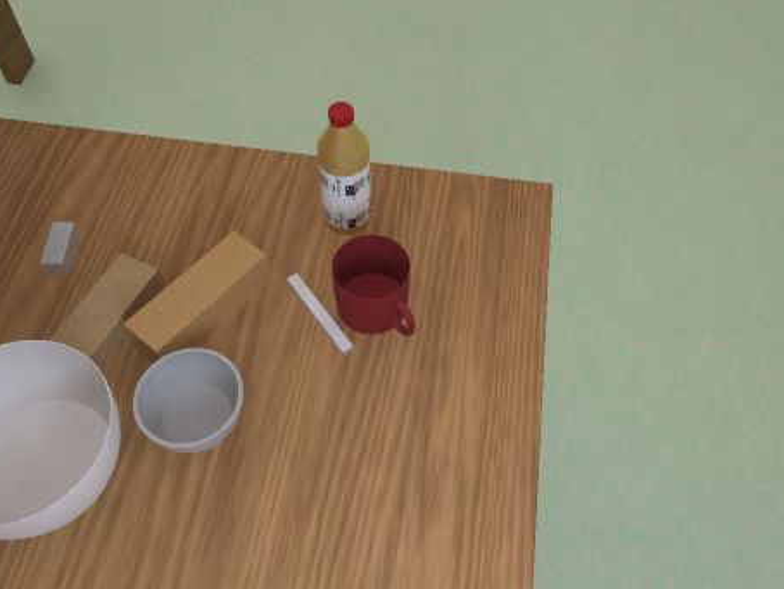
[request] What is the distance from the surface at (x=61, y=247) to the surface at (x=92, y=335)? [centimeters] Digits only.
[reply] 15
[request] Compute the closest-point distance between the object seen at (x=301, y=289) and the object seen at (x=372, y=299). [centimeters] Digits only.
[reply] 1
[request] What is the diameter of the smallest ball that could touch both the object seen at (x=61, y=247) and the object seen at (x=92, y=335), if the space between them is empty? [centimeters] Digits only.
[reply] 6
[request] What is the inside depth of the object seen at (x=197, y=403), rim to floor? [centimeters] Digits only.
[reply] 5
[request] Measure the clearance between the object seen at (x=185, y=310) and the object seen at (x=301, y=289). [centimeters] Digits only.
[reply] 2
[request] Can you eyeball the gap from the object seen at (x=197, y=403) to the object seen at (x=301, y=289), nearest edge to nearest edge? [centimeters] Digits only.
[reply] 13
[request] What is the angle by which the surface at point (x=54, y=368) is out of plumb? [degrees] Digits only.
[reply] 13
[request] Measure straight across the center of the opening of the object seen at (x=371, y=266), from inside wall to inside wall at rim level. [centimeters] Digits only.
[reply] 9
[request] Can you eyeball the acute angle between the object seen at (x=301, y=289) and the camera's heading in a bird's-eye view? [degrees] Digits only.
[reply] 36
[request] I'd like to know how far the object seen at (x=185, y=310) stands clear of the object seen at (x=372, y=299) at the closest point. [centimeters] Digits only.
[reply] 9
